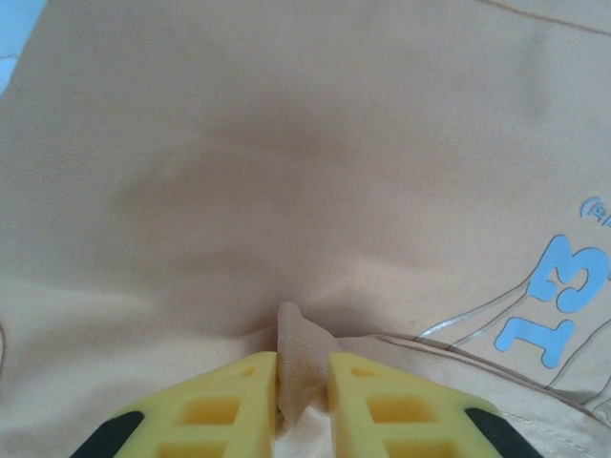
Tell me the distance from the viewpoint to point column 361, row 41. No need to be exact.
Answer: 10 cm
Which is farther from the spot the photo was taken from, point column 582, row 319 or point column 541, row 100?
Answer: point column 582, row 319
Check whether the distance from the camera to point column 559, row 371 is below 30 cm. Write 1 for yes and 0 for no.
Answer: 1
